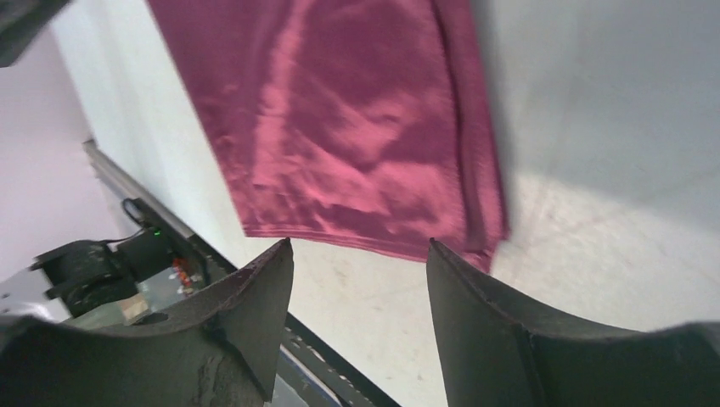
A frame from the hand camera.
The fabric @ [336, 85] is at a depth of 8 in.
With the gripper as reference, the fabric @ [336, 85] sits to the left.
